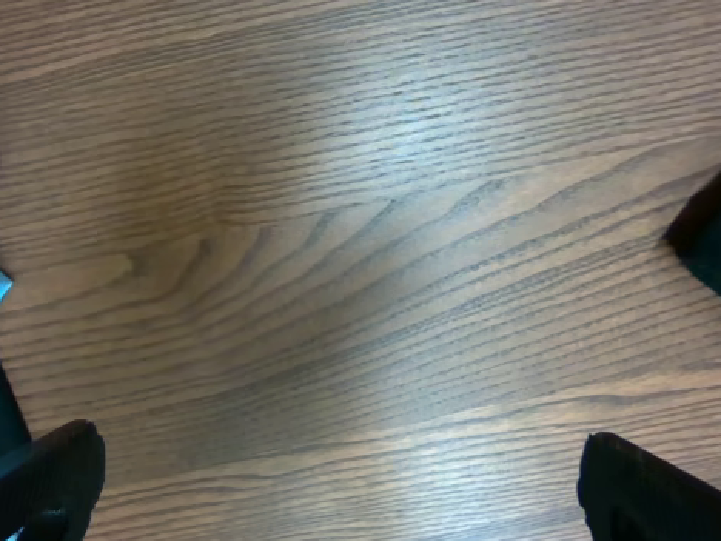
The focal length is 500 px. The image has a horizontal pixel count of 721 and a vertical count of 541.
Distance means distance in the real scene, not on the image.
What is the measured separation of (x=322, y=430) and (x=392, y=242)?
107mm

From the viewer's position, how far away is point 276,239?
245 millimetres

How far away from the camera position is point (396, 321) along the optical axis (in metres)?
0.258

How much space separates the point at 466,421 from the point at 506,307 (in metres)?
0.066

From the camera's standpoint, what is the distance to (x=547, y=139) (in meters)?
0.245

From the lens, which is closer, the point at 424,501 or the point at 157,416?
the point at 157,416

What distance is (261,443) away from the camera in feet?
0.871

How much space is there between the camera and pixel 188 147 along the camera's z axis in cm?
23.3

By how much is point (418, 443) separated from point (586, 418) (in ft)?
0.306

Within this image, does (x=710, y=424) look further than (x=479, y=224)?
Yes

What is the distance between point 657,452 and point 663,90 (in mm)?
195

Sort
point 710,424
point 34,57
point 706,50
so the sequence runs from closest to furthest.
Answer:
1. point 34,57
2. point 706,50
3. point 710,424

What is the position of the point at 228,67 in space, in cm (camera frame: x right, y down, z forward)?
(-6.1, -9.3, 22.8)

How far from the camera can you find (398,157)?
9.50 inches

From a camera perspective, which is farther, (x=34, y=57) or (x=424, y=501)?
(x=424, y=501)

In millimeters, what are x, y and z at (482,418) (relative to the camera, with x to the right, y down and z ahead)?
(66, 80, 272)

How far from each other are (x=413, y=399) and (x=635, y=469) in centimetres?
19.1

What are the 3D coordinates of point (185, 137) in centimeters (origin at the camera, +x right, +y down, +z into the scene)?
(-8.2, -6.2, 23.2)

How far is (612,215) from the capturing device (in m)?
0.255

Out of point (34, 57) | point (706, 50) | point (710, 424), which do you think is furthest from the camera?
point (710, 424)

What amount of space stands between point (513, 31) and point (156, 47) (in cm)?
16.4

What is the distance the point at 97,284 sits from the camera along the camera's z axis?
0.796ft

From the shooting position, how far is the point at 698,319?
0.269m
